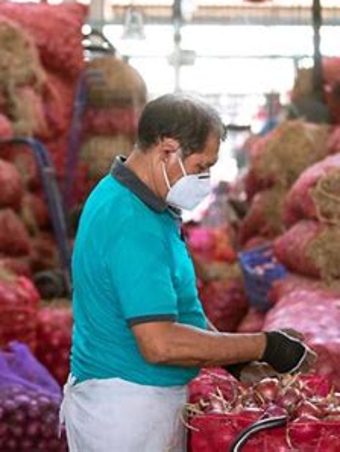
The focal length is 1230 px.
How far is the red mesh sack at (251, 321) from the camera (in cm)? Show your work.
Opposite edges: (238, 326), (263, 326)
Real span ≈ 16.2 cm
Span in pixels = 263 - 238 = 25 px
Depth = focal length × real span / span in pixels = 1230 × 16.2 / 25 = 797.0 cm
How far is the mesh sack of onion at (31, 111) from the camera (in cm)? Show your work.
Opposite edges: (24, 86), (35, 136)
Real span ≈ 36.3 cm
Span in pixels = √((35 - 24)² + (136 - 86)²) = 51 px
Depth = focal length × real span / span in pixels = 1230 × 36.3 / 51 = 875.5 cm
